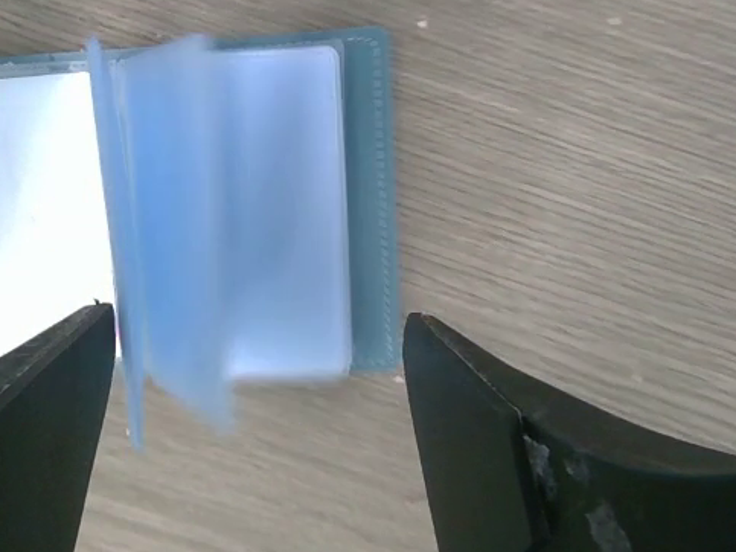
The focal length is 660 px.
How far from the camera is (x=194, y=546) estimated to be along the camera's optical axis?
228 millimetres

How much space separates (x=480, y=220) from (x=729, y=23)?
0.298 feet

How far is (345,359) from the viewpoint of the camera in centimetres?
20.6

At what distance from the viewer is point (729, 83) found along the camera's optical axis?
21.2 centimetres

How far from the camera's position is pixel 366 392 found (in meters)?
0.222

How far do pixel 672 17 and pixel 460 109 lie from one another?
0.066 meters

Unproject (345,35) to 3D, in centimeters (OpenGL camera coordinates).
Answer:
(-0.7, 7.2, -19.7)

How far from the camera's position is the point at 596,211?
21.6 cm

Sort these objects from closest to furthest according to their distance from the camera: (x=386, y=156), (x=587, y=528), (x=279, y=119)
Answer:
(x=587, y=528) → (x=279, y=119) → (x=386, y=156)

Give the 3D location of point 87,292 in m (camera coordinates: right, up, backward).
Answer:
(-0.087, -0.005, -0.194)

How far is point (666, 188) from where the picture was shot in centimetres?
21.7

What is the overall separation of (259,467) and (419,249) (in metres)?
0.091

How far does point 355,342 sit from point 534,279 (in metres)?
0.060

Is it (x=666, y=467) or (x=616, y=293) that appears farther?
(x=616, y=293)

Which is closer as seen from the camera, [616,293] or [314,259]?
[314,259]

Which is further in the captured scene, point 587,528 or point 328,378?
point 328,378

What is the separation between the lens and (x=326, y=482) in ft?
0.746

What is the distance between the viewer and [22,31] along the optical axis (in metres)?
0.187

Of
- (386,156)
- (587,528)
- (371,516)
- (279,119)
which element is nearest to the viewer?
(587,528)

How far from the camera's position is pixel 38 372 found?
9.7 cm

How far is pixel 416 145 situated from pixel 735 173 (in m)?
0.097

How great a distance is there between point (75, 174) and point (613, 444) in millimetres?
163

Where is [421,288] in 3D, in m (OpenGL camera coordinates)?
(0.016, -0.004, -0.216)
